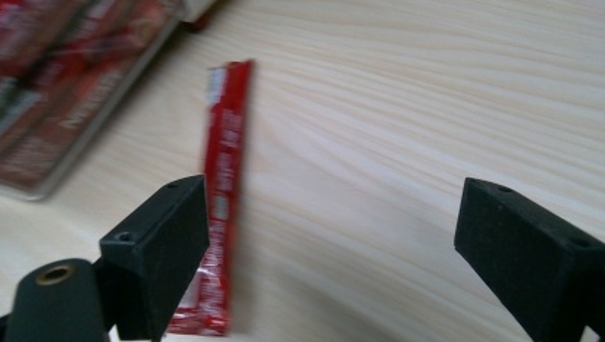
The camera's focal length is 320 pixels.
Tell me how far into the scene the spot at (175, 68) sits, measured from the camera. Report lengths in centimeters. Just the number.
20.0
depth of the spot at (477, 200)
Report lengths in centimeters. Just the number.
8.5
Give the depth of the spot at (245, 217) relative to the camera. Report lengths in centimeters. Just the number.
14.8
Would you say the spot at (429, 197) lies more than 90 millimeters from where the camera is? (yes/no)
yes
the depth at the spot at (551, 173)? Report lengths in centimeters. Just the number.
14.6
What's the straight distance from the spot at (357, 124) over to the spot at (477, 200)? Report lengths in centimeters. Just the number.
9.1
